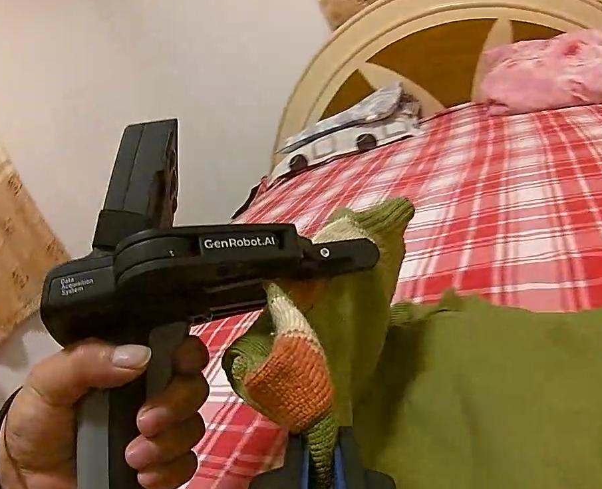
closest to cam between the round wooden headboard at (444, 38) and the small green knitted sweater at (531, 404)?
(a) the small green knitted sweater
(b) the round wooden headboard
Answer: a
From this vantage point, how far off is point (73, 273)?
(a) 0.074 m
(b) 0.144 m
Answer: b
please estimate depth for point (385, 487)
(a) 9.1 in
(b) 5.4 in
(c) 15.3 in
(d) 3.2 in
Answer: d
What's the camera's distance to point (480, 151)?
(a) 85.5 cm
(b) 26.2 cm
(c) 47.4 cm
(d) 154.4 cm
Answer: a
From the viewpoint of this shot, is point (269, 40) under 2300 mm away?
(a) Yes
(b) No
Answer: a
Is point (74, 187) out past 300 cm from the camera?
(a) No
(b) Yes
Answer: a
